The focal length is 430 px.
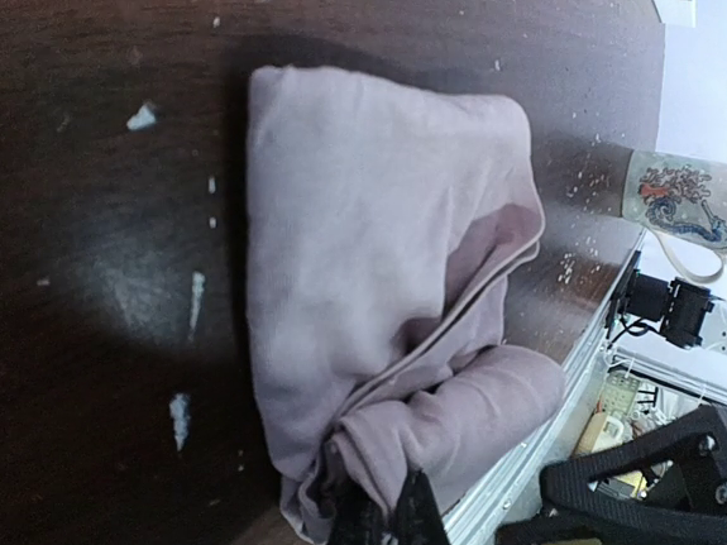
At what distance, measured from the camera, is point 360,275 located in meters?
0.077

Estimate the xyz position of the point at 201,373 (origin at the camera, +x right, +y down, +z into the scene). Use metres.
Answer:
(-0.028, 0.017, 0.069)

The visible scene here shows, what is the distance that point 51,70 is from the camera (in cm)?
3.9

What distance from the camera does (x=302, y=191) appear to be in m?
0.065

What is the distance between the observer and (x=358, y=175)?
70 millimetres

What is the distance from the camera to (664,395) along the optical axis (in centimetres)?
71.7

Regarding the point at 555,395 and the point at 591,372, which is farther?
the point at 591,372

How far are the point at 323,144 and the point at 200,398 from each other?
48mm

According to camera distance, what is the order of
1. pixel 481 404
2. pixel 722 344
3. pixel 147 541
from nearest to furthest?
1. pixel 147 541
2. pixel 481 404
3. pixel 722 344

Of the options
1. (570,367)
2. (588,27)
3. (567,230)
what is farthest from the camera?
(570,367)

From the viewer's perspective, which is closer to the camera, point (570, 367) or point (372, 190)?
point (372, 190)

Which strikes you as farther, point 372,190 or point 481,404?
point 481,404

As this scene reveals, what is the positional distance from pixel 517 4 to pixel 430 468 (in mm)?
139

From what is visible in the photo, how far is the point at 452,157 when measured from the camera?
0.279 ft

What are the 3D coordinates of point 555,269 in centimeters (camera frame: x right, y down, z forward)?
(10.6, -0.1, 21.8)

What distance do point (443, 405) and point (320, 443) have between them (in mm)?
30

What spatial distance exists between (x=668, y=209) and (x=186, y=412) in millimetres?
412

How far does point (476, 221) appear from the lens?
0.104m

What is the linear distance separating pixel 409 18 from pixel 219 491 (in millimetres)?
109

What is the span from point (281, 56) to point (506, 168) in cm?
6.5

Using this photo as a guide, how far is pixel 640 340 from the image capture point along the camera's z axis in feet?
2.379

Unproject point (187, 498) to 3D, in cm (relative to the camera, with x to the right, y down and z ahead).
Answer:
(-3.6, 4.5, 7.2)

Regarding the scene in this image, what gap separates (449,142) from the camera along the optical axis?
3.28 inches
